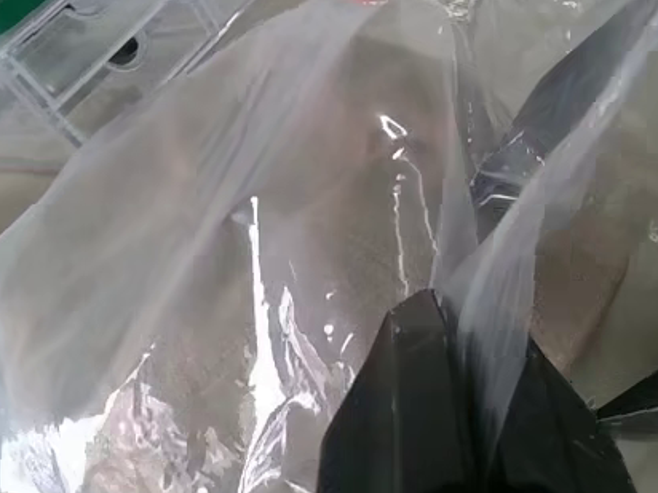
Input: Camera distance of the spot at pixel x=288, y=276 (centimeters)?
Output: 11.9 centimeters
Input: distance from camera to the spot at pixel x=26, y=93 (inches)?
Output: 14.1 inches
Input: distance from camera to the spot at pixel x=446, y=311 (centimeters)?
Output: 8.1 centimeters
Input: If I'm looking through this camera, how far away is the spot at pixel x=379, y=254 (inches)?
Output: 4.7 inches
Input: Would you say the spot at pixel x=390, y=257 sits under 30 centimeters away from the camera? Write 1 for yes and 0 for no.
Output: 1
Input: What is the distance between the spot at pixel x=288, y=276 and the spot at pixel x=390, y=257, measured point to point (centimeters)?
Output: 1.9 centimeters
